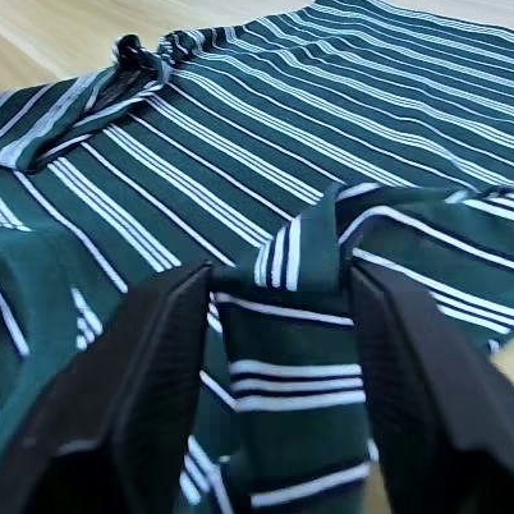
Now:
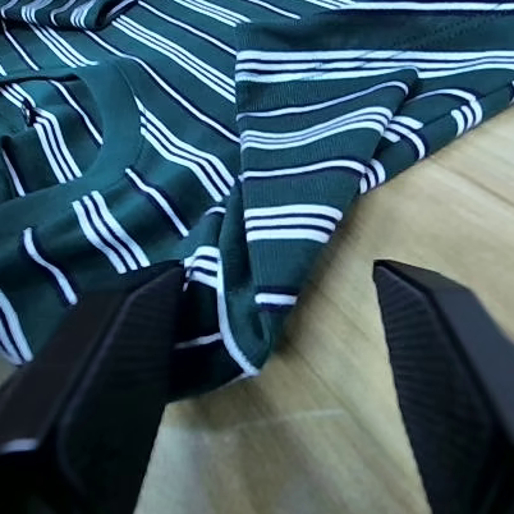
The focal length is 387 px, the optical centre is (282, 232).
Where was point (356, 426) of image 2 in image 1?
out of view
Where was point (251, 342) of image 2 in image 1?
out of view
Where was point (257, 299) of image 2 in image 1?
out of view
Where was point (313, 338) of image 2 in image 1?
out of view
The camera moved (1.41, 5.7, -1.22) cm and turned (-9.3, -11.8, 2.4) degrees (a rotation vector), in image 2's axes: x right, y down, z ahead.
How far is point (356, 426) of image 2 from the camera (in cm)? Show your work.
Match in image 1: out of view, so can't triangulate
Depth by eye ≈ 9.3 cm
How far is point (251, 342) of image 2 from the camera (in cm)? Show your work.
Match in image 1: out of view, so can't triangulate
Depth by eye ≈ 9.9 cm
